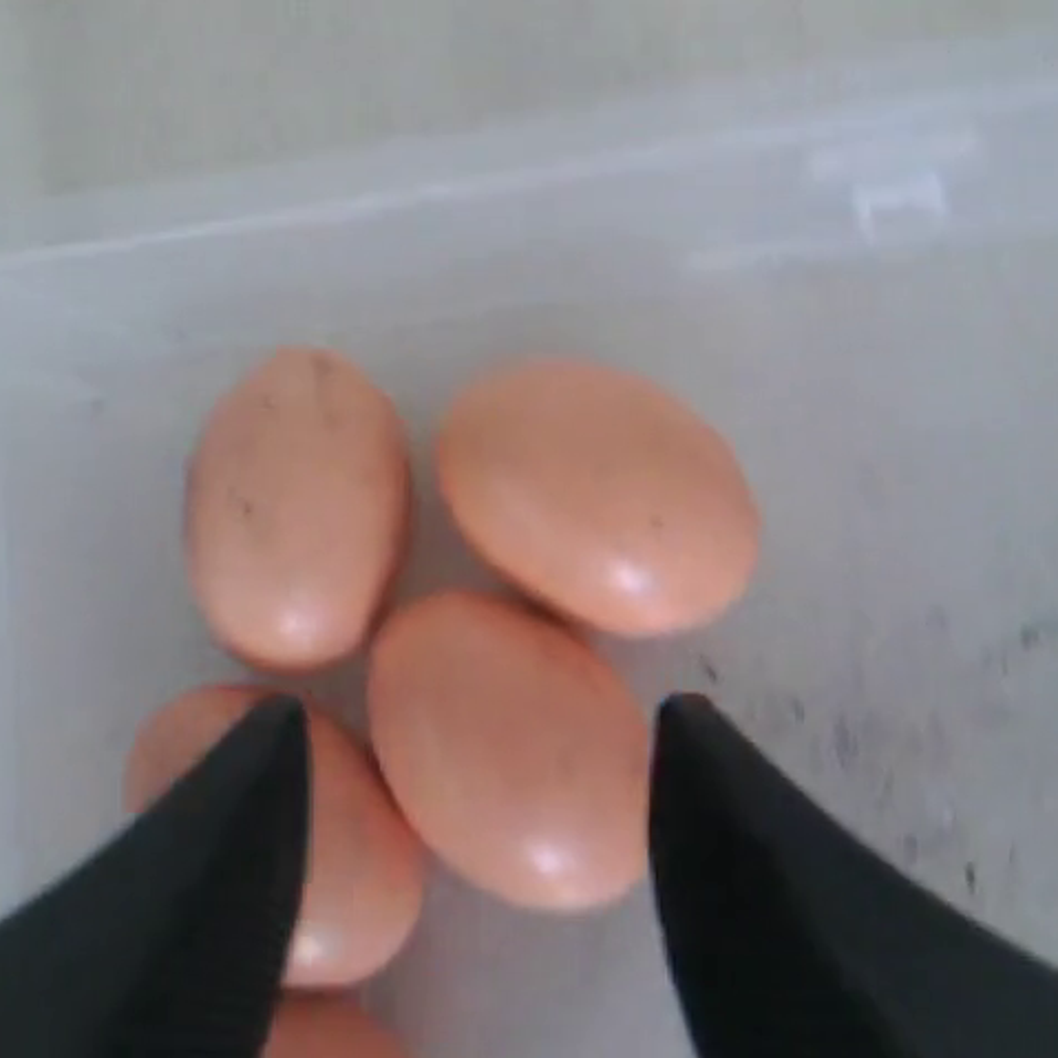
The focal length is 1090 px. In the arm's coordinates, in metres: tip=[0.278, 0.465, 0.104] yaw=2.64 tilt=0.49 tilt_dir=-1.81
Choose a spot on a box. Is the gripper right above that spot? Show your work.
Box: pixel (447, 224)
Where the gripper would land: (521, 720)
Offset right in the image ≈ -0.018 m
Offset up in the image ≈ 0.094 m
Image right, in the arm's axes = (cos(yaw), sin(yaw)) = (cos(2.64), sin(2.64)) = (-0.877, 0.481)
Image up, in the arm's axes = (-sin(yaw), cos(yaw)) = (-0.481, -0.877)
Move = offset right * image right + offset up * image up = -0.018 * (-0.877, 0.481) + 0.094 * (-0.481, -0.877) = (-0.029, -0.091) m
Target = tip + move = (0.278, 0.465) + (-0.029, -0.091) = (0.249, 0.374) m
Distance to move = sqrt((-0.029)^2 + (-0.091)^2) = 0.096 m
Lined up (within 0.02 m)? 0.096 >= 0.02, so no
